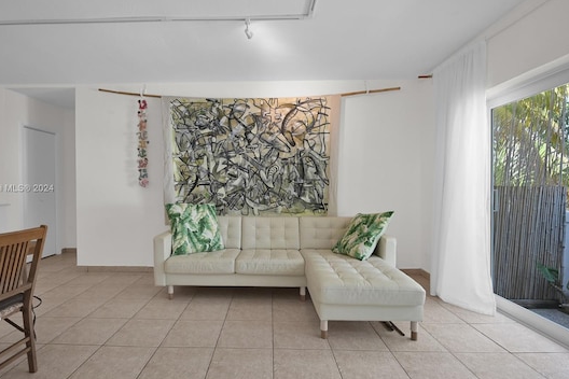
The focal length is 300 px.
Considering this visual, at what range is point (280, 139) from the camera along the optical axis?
3545mm

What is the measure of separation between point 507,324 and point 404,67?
2.60 metres

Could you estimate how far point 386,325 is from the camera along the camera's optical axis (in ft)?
8.01

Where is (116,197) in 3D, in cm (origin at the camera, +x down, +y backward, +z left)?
(10, -361, 215)

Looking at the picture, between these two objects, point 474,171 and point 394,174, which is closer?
point 474,171

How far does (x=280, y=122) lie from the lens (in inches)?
140

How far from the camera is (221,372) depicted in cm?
174

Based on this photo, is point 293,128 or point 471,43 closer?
point 471,43

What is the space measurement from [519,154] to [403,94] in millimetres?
1491

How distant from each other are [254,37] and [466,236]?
259cm

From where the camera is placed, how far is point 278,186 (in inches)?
140

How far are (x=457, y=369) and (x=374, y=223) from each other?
4.27 feet

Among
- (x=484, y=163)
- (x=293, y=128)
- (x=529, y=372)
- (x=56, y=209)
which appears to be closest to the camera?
(x=529, y=372)

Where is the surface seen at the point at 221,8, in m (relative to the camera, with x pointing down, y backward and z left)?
(-1.33, -2.13, 0.47)

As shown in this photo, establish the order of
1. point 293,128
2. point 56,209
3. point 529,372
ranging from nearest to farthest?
point 529,372, point 293,128, point 56,209

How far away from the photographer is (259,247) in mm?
3285

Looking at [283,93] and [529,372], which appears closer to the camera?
[529,372]

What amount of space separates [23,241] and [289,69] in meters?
2.83

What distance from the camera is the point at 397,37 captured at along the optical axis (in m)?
2.67

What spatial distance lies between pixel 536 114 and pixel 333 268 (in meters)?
2.02

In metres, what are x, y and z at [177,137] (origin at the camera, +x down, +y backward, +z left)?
(-0.64, -3.52, 1.32)

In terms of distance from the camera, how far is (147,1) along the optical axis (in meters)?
2.02

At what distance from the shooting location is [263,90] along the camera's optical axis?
362 centimetres
